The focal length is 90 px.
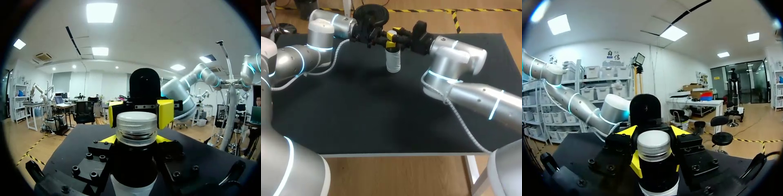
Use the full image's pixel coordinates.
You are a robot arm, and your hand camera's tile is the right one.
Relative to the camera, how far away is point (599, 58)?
178.5cm

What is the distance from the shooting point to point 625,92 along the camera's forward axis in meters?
1.709

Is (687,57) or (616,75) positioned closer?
(616,75)

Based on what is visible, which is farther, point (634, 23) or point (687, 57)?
point (687, 57)

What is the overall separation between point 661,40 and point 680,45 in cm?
71.3

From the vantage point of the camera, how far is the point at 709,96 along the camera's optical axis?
158.3 centimetres

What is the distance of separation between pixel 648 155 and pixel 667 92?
8.625 feet

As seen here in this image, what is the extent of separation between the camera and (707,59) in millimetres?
3400

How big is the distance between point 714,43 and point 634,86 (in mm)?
2929

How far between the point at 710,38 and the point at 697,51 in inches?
36.48

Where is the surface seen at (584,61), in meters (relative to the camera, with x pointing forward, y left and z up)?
(1.602, 1.695, 0.892)

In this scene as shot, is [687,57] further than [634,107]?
Yes

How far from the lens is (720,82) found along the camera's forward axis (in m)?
3.682

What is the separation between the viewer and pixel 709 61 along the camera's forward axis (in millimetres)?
3654

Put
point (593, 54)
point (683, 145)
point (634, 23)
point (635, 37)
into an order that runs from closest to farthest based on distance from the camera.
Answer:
point (683, 145), point (634, 23), point (593, 54), point (635, 37)

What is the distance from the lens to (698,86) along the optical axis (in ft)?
9.385

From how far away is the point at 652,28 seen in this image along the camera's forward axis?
1680mm

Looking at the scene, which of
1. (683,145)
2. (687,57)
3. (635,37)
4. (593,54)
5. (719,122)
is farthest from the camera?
(687,57)

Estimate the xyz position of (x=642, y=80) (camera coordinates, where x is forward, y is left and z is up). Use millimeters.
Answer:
(2310, 263, 462)

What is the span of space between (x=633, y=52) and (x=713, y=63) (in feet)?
14.008

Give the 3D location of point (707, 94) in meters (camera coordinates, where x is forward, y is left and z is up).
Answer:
(1.645, -1.166, 0.077)

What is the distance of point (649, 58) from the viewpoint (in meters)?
2.410

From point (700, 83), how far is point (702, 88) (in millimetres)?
1184
